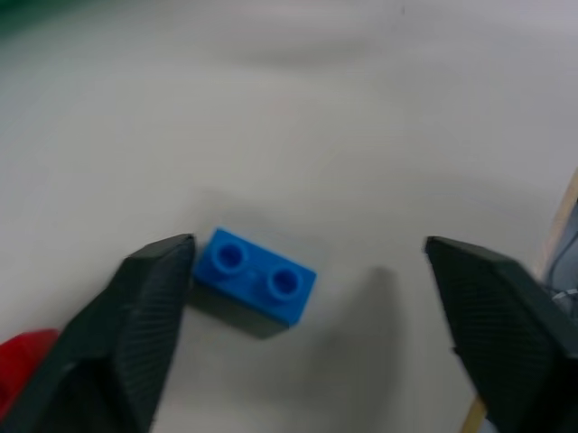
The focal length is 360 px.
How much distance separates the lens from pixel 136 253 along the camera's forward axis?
0.077 metres

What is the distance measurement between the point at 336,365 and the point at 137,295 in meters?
0.059

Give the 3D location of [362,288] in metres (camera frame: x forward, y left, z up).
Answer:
(0.107, -0.022, -0.021)

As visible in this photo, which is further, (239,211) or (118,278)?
(239,211)

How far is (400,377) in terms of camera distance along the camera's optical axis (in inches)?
3.83

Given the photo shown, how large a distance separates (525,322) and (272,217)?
2.78 inches

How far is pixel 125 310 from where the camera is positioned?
0.062 metres

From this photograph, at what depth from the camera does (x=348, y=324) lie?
0.103 meters

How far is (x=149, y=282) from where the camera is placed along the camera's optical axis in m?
0.069

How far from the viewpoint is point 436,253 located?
9.4cm

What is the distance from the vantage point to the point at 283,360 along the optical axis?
0.319ft

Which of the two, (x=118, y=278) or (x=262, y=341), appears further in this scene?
(x=262, y=341)

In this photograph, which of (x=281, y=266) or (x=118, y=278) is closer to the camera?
(x=118, y=278)

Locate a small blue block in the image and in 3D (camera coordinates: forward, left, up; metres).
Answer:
(256, 280), at (0.095, 0.009, -0.017)

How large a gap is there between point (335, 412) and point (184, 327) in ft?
0.151

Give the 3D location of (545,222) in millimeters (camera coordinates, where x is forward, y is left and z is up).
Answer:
(121, -89, -2)

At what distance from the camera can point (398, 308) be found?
0.106 metres
